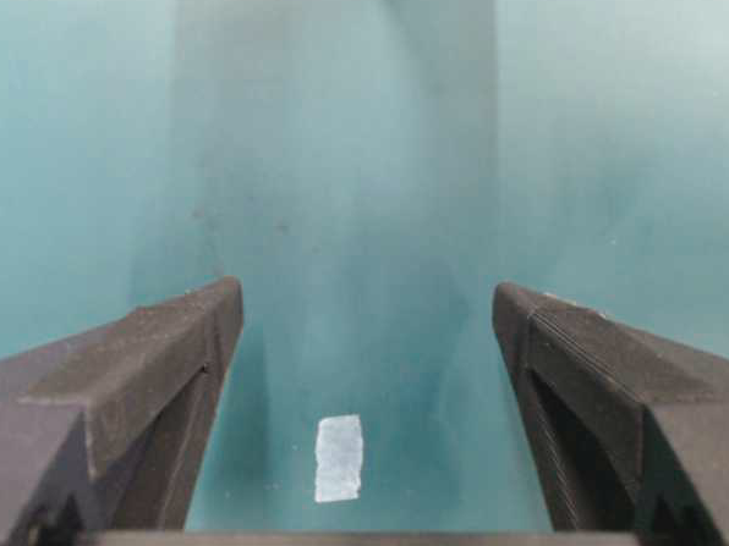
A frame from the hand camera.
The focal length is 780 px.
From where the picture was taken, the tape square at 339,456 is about 6.8 in away.
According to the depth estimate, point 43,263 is 6.8 in from the camera.
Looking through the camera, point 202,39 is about 7.2 in away.
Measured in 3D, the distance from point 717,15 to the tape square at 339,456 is 5.6 in.
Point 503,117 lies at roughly 7.3 in from the camera.
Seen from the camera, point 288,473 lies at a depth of 6.8 in.
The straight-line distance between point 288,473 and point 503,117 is 3.8 in.
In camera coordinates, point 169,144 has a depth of 7.0 in.
